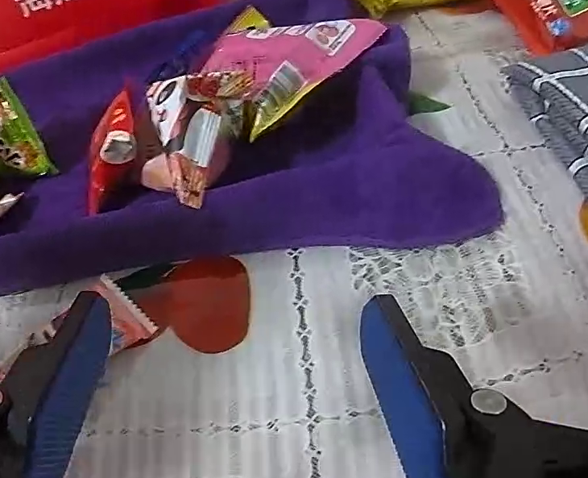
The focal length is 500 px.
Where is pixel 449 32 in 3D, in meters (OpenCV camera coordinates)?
(0.121, -0.150, 0.337)

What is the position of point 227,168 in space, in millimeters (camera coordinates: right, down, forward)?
(-33, -35, 243)

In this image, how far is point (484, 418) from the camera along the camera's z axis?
0.077 metres

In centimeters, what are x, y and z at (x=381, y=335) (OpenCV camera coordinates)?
(2.0, 2.2, 10.9)

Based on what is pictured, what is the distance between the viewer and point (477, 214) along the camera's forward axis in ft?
0.735

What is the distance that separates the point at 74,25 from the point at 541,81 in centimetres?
35.0

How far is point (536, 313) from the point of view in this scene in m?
0.194

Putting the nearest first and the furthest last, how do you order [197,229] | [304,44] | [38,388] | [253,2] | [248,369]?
[38,388] → [248,369] → [197,229] → [304,44] → [253,2]

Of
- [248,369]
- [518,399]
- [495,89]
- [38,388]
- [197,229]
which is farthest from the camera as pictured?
[495,89]

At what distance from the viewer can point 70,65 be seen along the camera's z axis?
0.360 m

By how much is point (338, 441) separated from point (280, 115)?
155 millimetres

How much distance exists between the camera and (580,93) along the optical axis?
0.221 metres

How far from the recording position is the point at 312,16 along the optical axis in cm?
32.7

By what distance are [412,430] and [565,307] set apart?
0.144 metres

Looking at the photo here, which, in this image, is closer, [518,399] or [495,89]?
[518,399]

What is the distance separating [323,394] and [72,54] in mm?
331

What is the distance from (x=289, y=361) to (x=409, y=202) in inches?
3.38

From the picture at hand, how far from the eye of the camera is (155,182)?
10.36 inches

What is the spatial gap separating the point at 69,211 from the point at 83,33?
17.8 cm

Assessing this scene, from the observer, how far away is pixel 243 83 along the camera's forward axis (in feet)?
0.758

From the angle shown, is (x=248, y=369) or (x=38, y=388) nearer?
(x=38, y=388)

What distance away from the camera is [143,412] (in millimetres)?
198

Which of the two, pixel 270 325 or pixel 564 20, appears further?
pixel 564 20
